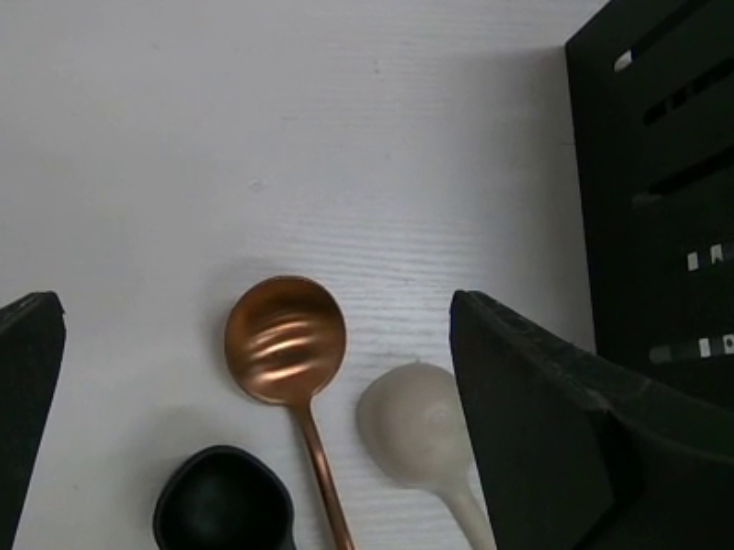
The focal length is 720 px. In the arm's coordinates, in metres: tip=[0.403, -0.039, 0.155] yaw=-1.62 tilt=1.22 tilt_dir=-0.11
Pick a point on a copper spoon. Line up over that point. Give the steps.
Copper spoon: pixel (284, 328)
Spot straight below the gripper: (209, 384)
Gap right in the picture ≈ 0.027 m
Gap up in the picture ≈ 0.018 m
Picture right, in the arm's axes = (cos(yaw), sin(yaw)) = (cos(-1.62), sin(-1.62)) = (-0.049, -0.999)
Picture up, in the arm's axes = (-sin(yaw), cos(yaw)) = (0.999, -0.049)
Move = gap right × picture right + gap up × picture up = 0.027 × (-0.049, -0.999) + 0.018 × (0.999, -0.049) = (0.017, -0.028) m
Goal = tip + move = (0.403, -0.039) + (0.017, -0.028) = (0.420, -0.067) m
Length of the move = √(0.017² + (-0.028)²) = 0.033 m
Lined up to begin with (within 0.02 m)? 0.033 ≥ 0.02, so no
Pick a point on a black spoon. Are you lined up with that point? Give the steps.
Black spoon: pixel (223, 521)
Spot straight below the gripper: (209, 384)
Gap right in the picture ≈ 0.005 m
Gap up in the picture ≈ -0.050 m
Picture right, in the arm's axes = (cos(yaw), sin(yaw)) = (cos(-1.62), sin(-1.62)) = (-0.049, -0.999)
Picture up, in the arm's axes = (-sin(yaw), cos(yaw)) = (0.999, -0.049)
Move = gap right × picture right + gap up × picture up = 0.005 × (-0.049, -0.999) + (-0.050) × (0.999, -0.049) = (-0.050, -0.003) m
Goal = tip + move = (0.403, -0.039) + (-0.050, -0.003) = (0.353, -0.042) m
Length of the move = √((-0.050)² + (-0.003)²) = 0.050 m
Lined up (within 0.02 m)? 0.050 ≥ 0.02, so no
